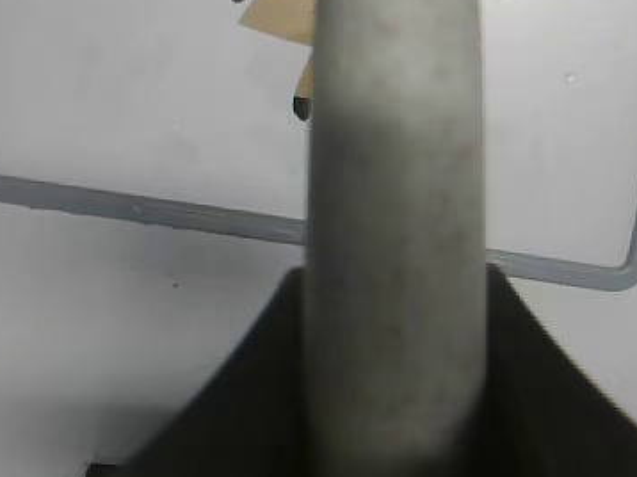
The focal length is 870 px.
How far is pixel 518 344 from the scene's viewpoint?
9.6 centimetres

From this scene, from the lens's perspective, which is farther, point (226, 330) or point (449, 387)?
point (226, 330)

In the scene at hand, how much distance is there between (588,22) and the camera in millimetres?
260

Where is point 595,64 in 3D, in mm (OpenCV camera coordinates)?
(86, -54, 263)

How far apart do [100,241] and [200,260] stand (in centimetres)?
3.1

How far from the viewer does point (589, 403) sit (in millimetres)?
84

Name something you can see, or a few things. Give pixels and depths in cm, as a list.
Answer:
- board (100,29): 26.5 cm
- handle (392,118): 8.5 cm

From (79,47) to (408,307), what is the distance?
0.207 meters

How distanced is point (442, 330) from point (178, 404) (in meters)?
0.219

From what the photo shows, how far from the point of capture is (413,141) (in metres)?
0.085

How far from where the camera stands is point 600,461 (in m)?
0.074

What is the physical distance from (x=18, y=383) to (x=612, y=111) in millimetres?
207

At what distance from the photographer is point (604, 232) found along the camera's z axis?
0.275 metres

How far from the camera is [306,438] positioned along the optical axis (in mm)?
94

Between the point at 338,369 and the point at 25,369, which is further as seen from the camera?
the point at 25,369

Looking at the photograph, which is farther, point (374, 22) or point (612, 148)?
point (612, 148)

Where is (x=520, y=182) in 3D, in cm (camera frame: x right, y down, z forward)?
(6.4, -1.8, 27.2)

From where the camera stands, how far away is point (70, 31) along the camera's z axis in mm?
266
